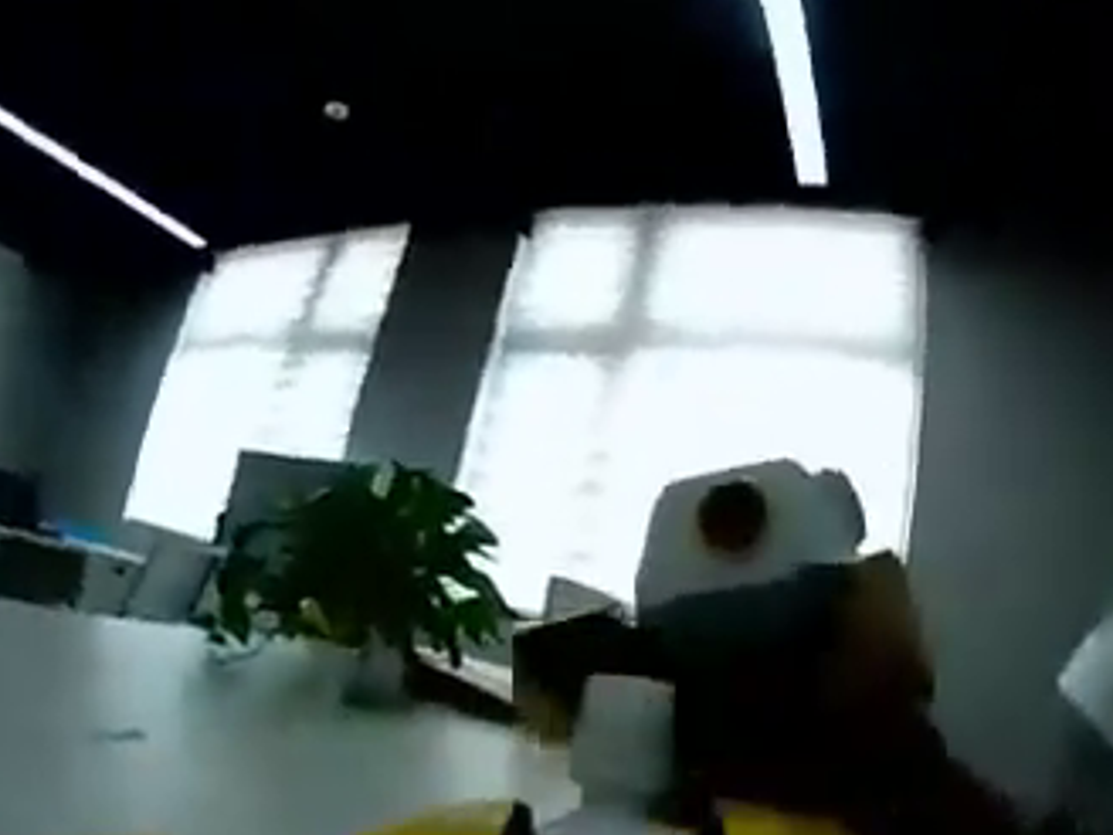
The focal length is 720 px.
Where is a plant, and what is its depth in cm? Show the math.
Pixel: (364, 561)
Edges: (353, 646), (371, 470)
Apparent size = sqrt((371 - 353)^2 + (646 - 470)^2) = 177 px
True size ≈ 26.2 cm
Depth = focal length * true size / apparent size = 720 * 26.2 / 177 = 106.6 cm
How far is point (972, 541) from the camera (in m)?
2.366
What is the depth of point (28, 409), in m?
3.911
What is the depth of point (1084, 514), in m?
2.202
